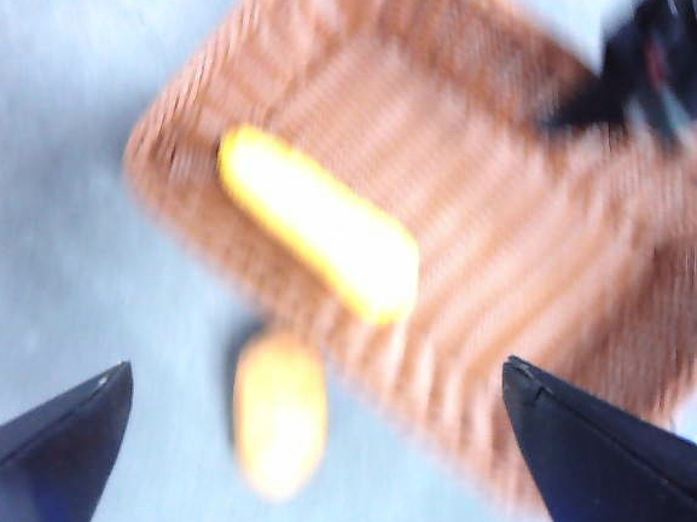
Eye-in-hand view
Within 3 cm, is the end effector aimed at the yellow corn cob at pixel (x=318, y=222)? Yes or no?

yes

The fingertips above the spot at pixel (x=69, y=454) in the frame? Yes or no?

Yes.

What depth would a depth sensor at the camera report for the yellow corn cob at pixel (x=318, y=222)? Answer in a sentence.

The yellow corn cob at pixel (x=318, y=222) sits about 31.0 cm away.

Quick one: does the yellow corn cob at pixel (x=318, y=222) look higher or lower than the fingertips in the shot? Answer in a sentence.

The yellow corn cob at pixel (x=318, y=222) is higher in the shot.

